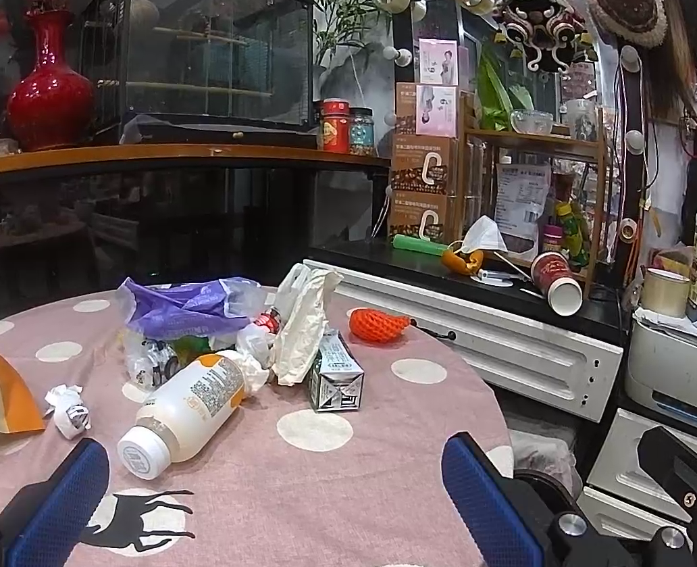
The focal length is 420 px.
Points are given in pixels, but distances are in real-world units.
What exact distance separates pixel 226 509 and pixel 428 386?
283 millimetres

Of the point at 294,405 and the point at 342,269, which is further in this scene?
the point at 342,269

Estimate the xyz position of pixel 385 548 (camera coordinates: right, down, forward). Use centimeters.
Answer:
(3.2, 17.4, 23.6)

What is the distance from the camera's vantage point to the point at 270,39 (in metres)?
1.070

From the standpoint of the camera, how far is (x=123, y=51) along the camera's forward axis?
2.382 feet

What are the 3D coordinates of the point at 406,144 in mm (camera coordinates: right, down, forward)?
(173, -389, 1117)

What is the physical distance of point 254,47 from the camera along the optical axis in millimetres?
1032

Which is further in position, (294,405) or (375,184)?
(375,184)

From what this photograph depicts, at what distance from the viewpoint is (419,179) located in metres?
1.118

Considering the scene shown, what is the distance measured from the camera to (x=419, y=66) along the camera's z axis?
1.090m

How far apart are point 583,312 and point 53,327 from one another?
0.918 meters

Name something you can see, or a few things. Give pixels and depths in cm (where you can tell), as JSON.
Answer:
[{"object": "small carton", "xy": [334, 375], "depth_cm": 39.1}, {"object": "crumpled paper ball", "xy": [69, 404], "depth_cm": 29.3}, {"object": "pink dotted cloth", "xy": [314, 543], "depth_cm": 23.6}, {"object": "red vase", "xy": [47, 91], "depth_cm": 69.5}, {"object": "orange foam net", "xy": [376, 324]}, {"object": "white wrapper", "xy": [298, 328], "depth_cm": 41.1}]

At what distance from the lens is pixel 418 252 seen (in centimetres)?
110.2

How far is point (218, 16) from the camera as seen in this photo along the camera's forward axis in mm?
907

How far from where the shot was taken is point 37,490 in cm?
6.5

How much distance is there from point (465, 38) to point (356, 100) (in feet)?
1.510

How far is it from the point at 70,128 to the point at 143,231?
34.56 inches

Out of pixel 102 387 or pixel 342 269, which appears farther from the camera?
pixel 342 269
